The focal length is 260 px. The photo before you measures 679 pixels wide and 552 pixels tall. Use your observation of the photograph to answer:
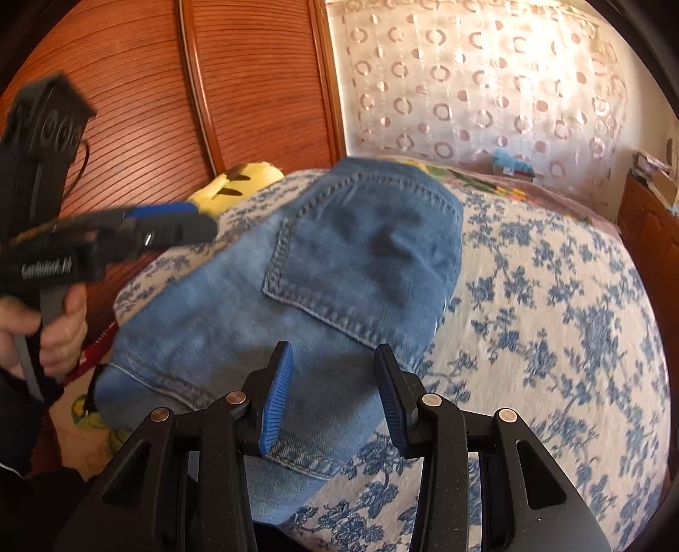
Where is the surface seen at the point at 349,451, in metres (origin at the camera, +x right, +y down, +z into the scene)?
(0.008, 0.078, 0.102)

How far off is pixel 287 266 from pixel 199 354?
0.081m

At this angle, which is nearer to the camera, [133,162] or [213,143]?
[133,162]

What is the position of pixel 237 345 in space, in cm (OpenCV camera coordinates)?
(-5.0, 3.4, 13.1)

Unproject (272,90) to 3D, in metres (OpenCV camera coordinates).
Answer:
(-0.238, -0.772, 0.832)

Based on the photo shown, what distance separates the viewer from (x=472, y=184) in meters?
1.041

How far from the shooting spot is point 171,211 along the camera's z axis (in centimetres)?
11.0

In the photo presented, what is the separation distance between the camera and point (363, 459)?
125 mm

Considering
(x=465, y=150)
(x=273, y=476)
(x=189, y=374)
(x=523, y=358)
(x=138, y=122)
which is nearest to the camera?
(x=273, y=476)

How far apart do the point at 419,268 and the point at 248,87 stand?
3.253ft

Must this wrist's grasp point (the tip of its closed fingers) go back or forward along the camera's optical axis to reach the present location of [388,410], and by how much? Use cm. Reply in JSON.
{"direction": "back", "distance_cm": 4.3}

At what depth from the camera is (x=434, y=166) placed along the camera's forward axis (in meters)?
1.195

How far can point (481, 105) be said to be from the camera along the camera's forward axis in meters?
1.316

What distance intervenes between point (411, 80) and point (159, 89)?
5.752ft

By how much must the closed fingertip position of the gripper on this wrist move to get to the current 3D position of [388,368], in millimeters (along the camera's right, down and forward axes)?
(22, -2, -31)

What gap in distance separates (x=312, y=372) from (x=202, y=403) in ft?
0.188

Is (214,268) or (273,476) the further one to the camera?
(214,268)

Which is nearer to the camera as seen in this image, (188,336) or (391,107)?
(188,336)

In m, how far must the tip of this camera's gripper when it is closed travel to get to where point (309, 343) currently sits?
0.014

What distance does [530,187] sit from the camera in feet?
3.123

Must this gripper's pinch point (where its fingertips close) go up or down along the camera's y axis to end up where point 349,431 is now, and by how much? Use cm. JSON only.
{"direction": "down", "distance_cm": 3.1}

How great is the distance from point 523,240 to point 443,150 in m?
1.867

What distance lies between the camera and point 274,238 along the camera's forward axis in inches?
7.64

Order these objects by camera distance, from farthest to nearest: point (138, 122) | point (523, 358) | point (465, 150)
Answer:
point (465, 150) > point (138, 122) > point (523, 358)

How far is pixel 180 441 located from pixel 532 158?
85.32 inches

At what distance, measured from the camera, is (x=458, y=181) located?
106.5cm

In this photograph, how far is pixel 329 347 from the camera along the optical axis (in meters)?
0.130
